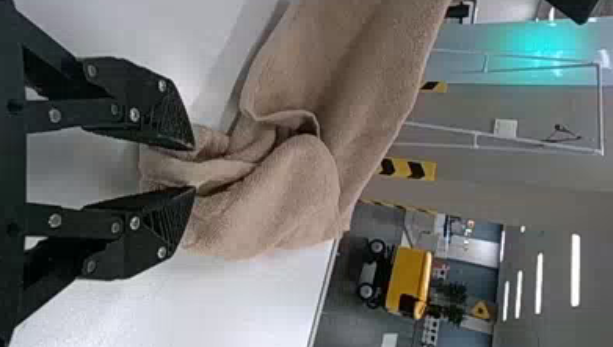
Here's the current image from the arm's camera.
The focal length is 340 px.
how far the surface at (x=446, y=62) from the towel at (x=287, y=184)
The actual distance between the surface at (x=446, y=62) and the towel at (x=287, y=184) is close to 8.0 ft.
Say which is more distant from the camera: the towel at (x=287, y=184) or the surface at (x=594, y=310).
Of the towel at (x=287, y=184) and the surface at (x=594, y=310), the more distant from the viewpoint is the surface at (x=594, y=310).
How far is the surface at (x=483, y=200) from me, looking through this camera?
From the viewpoint of this photo, the surface at (x=483, y=200) is 7.3 ft away.
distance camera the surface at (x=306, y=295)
From where the picture was taken, the surface at (x=306, y=295) is about 1.6 ft away.
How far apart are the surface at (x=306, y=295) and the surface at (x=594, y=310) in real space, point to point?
The segment joining the surface at (x=306, y=295) and the surface at (x=594, y=310) has a length of 18.6 ft.
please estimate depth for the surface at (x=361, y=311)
The camera is separated from the surface at (x=361, y=311) by 14.2 ft.
